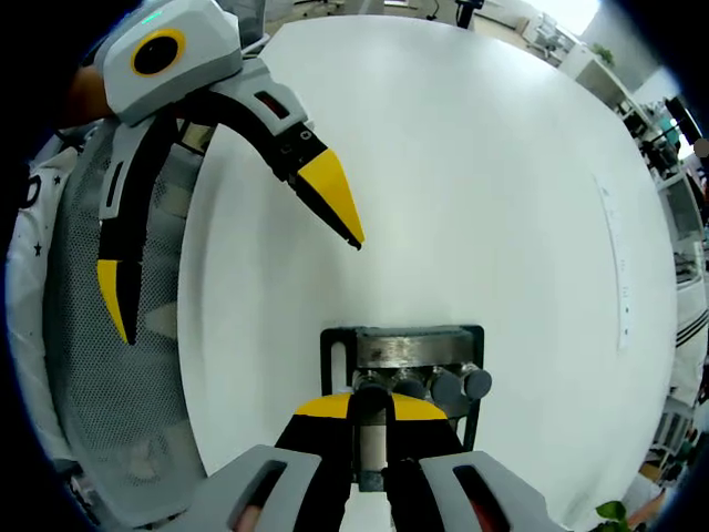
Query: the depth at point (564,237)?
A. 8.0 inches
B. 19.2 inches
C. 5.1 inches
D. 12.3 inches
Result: A
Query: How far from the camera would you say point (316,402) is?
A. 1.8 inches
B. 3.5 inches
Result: B
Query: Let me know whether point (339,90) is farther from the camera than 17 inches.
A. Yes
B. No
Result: B
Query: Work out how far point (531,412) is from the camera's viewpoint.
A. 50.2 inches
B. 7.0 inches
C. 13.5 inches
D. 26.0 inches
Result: B
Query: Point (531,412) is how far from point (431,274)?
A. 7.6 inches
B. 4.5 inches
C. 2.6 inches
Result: A
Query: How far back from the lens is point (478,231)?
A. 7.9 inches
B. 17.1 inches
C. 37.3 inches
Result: A
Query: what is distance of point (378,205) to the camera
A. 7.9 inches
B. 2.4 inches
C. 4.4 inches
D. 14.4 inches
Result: A
